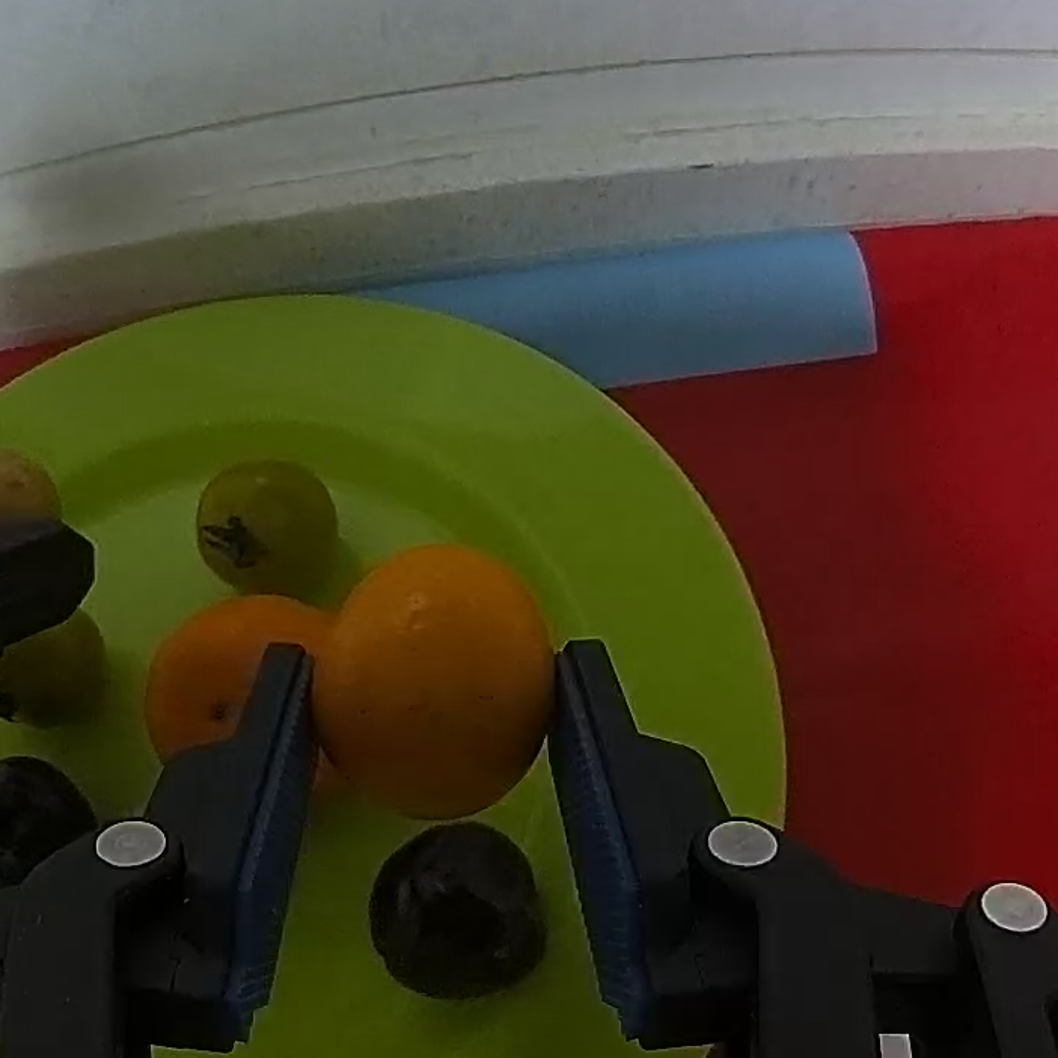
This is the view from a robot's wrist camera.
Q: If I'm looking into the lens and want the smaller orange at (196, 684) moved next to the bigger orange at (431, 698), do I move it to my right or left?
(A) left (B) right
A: A
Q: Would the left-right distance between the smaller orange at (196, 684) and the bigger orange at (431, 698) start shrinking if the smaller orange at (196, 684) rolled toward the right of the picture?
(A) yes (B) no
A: A
